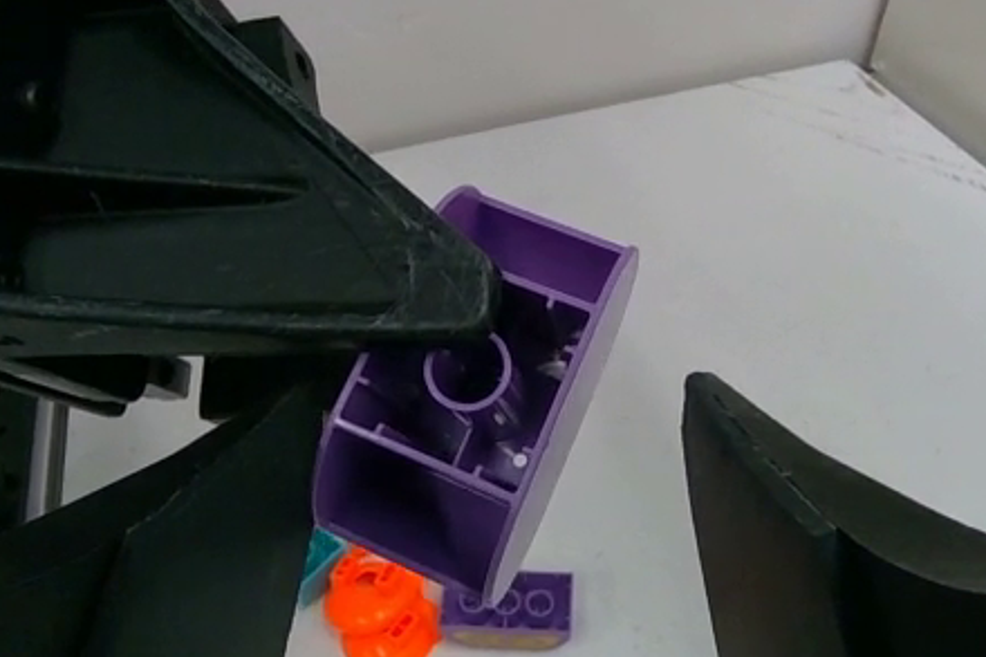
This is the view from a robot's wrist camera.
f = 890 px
Q1. Drawing a vertical divider line midway between the purple brick at (527, 617) and the teal plastic brick at (323, 566), which side of it is the teal plastic brick at (323, 566) on, left or right?
A1. Left.

Q2. After the wrist spins the camera half a turn around its viewing axis, where would the purple brick at (527, 617) be relative to the teal plastic brick at (323, 566): left or right?
A2. Left.

